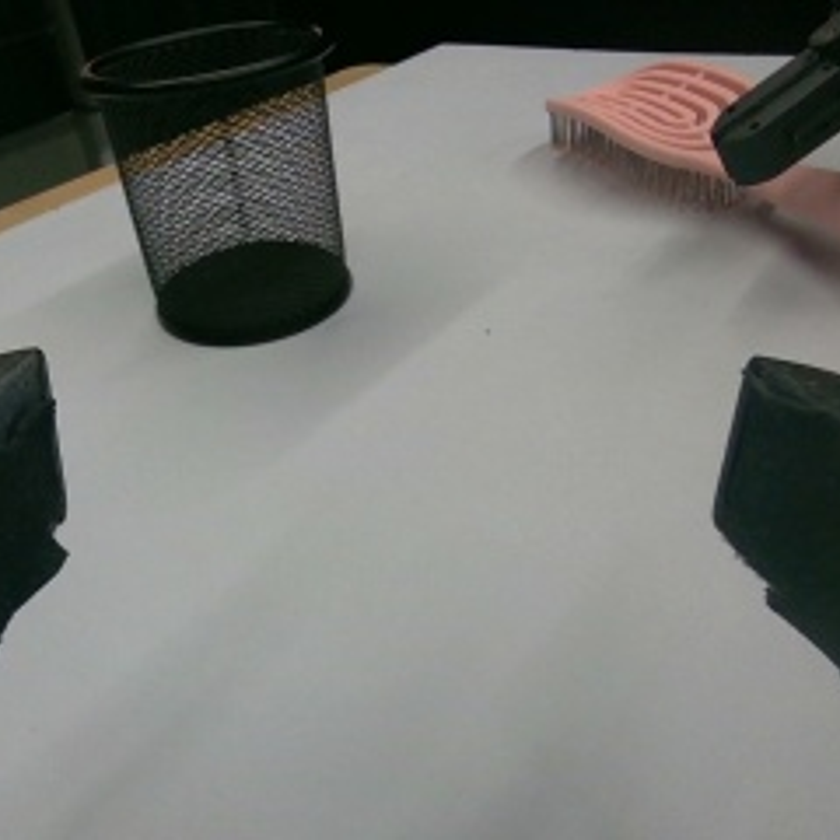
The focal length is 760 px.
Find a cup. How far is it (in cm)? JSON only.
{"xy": [232, 187], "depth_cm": 26.0}
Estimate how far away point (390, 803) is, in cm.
14.8
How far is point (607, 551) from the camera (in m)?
0.192
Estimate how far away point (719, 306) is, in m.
0.278
